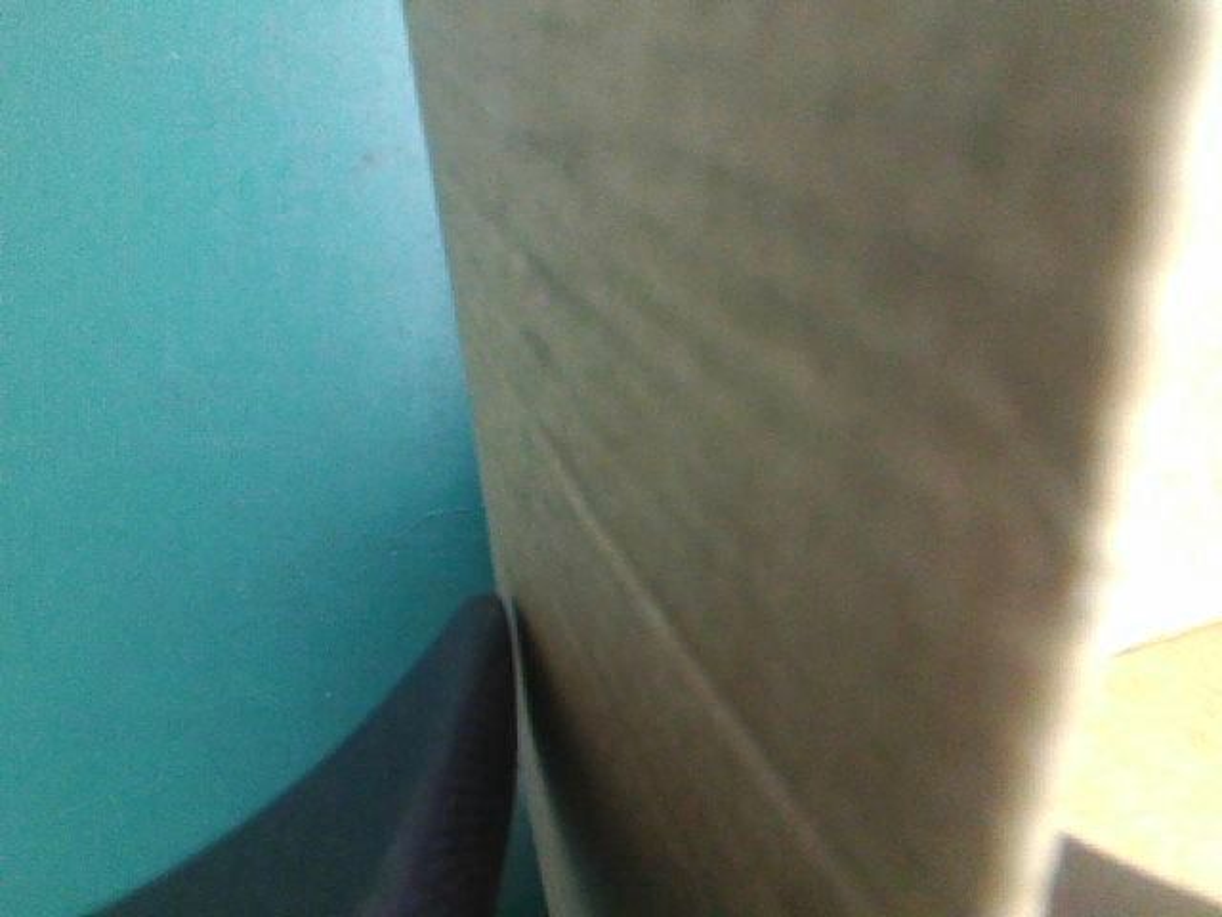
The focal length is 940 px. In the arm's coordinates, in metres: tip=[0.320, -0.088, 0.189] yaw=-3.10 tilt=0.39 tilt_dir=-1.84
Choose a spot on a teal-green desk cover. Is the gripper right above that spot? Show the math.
Teal-green desk cover: pixel (243, 516)
Spot straight below the gripper: (555, 543)
Offset right in the image ≈ -0.073 m
Offset up in the image ≈ 0.010 m
Image right, in the arm's axes = (cos(yaw), sin(yaw)) = (cos(-3.10), sin(-3.10)) = (-0.999, -0.042)
Image up, in the arm's axes = (-sin(yaw), cos(yaw)) = (0.042, -0.999)
Move = offset right × image right + offset up × image up = -0.073 × (-0.999, -0.042) + 0.010 × (0.042, -0.999) = (0.073, -0.007) m
New position = tip + move = (0.320, -0.088) + (0.073, -0.007) = (0.393, -0.095) m
Distance to move = √(0.073² + (-0.007)²) = 0.073 m
Lined up (within 0.02 m)? 0.073 ≥ 0.02, so no
